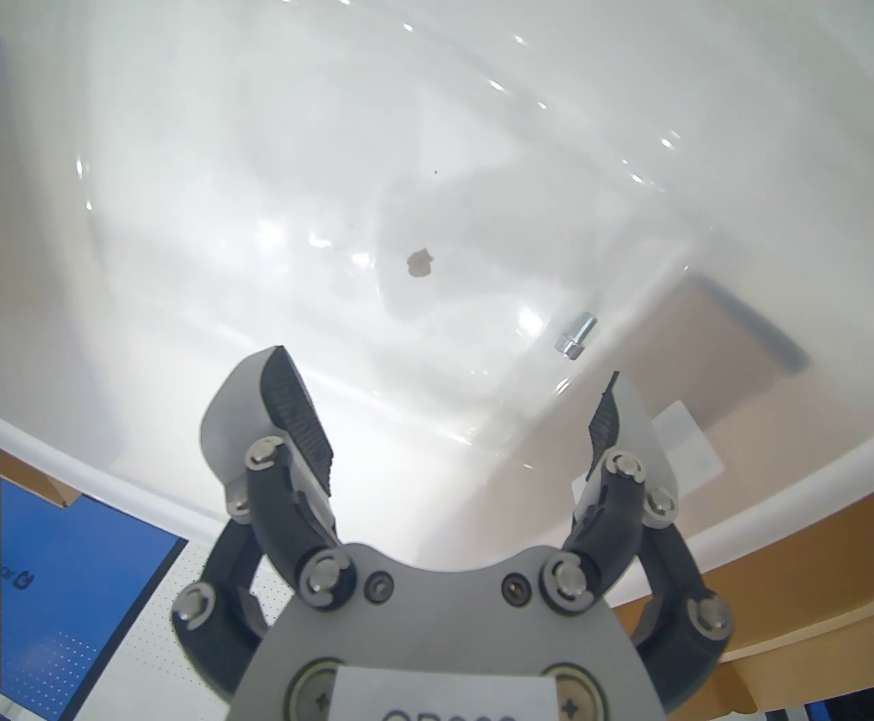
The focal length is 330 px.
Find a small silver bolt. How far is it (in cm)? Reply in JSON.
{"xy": [575, 336], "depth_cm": 15.7}
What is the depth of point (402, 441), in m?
0.219
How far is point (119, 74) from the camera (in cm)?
11.7
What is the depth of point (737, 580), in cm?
20.5
